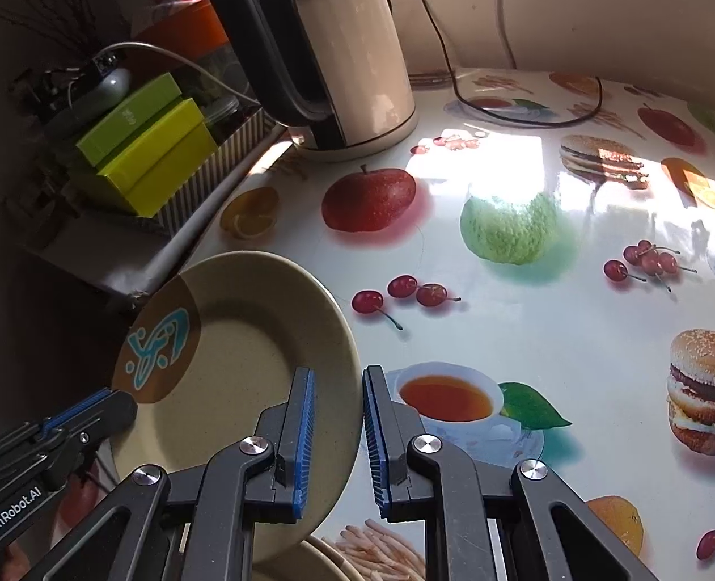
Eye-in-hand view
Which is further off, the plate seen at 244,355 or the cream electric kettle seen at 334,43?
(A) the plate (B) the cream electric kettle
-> B
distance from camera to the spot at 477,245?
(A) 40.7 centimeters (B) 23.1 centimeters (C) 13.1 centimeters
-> B
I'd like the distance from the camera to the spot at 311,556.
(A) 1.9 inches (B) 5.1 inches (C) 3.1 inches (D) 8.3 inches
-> B
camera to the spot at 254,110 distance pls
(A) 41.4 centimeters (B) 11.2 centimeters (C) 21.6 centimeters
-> A
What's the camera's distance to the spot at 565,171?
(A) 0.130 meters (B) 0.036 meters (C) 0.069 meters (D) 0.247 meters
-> D
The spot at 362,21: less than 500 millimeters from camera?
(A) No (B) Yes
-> B
